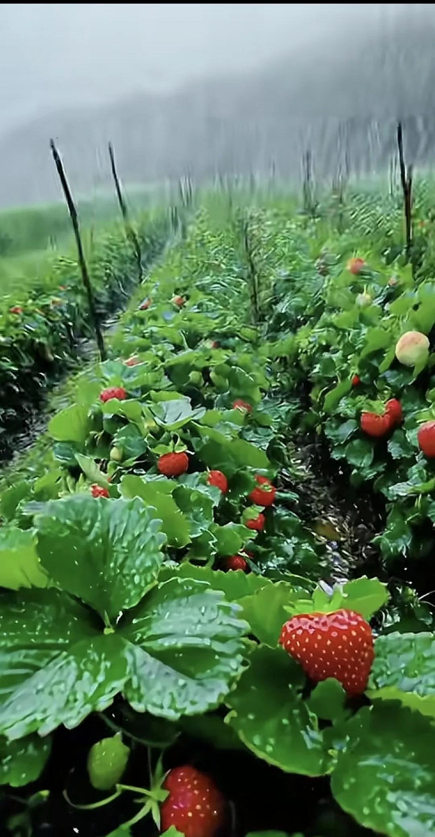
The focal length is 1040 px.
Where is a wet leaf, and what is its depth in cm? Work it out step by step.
Pixel: (100, 550)
Opposite edges: (37, 516), (156, 578)
Size in the image = √((156 − 37)² + (578 − 516)²) = 134 px
Real size ≈ 5.7 cm
Depth = focal length × real size ÷ size in the image = 1040 × 5.7 ÷ 134 = 44.2 cm
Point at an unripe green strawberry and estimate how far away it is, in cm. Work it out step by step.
Pixel: (107, 761)
Opposite edges: (97, 789), (118, 732)
Size in the image = √((118 − 97)² + (789 − 732)²) = 61 px
Real size ≈ 2.4 cm
Depth = focal length × real size ÷ size in the image = 1040 × 2.4 ÷ 61 = 40.9 cm
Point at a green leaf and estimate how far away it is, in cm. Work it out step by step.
Pixel: (182, 649)
Opposite edges: (160, 716), (204, 583)
Size in the image = √((204 − 160)² + (716 − 583)²) = 140 px
Real size ≈ 5.5 cm
Depth = focal length × real size ÷ size in the image = 1040 × 5.5 ÷ 140 = 40.9 cm
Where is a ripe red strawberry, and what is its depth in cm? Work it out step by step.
Pixel: (332, 647)
Opposite edges: (285, 623), (370, 666)
Size in the image = √((370 − 285)² + (666 − 623)²) = 95 px
Real size ≈ 3.9 cm
Depth = focal length × real size ÷ size in the image = 1040 × 3.9 ÷ 95 = 42.7 cm
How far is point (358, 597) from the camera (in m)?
0.465
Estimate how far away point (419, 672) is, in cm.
42.6
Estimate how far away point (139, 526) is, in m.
0.450
